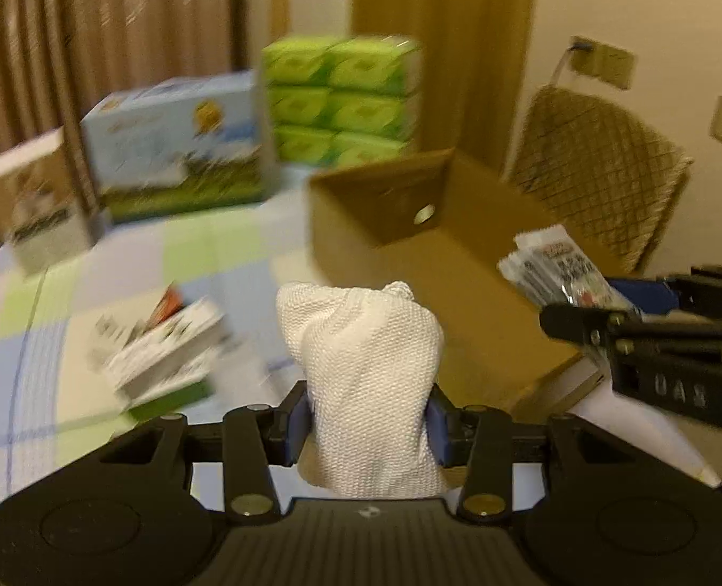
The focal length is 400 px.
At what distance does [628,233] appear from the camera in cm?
69.0

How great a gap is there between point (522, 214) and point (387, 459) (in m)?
0.39

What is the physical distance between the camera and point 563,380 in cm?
25.3

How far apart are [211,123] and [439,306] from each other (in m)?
0.41

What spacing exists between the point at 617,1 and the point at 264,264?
0.90 m

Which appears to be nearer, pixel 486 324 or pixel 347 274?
pixel 347 274

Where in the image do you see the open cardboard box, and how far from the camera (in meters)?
[433, 254], 0.545 meters

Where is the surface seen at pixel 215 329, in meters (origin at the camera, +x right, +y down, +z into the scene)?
(-0.140, 0.035, 0.366)

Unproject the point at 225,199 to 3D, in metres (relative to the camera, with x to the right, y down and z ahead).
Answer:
(-0.218, -0.150, 0.605)

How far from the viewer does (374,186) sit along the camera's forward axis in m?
0.48

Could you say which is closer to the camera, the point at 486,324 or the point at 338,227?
the point at 338,227

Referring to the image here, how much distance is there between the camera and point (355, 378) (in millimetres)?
129

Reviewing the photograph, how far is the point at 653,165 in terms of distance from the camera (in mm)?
599

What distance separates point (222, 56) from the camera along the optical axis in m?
1.19

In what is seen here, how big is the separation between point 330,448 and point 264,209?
550 mm

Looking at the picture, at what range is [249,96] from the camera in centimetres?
51.0

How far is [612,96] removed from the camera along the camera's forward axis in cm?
67.7

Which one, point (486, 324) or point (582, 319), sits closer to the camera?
point (582, 319)
